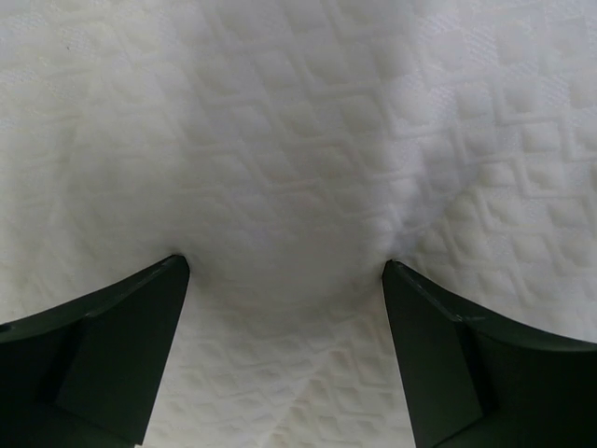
Can you tell me whether point x=63, y=309 or point x=76, y=259 is closer to the camera?
point x=63, y=309

From the viewpoint of this shot, is point x=205, y=91 under 0.2 metres away?
yep

distance from camera to point x=590, y=242? Measure in m. A rough figure will do.
roughly 0.12 metres

How far back from the lens is point x=302, y=377? Measure in m. A rough figure will do.
roughly 0.15 metres

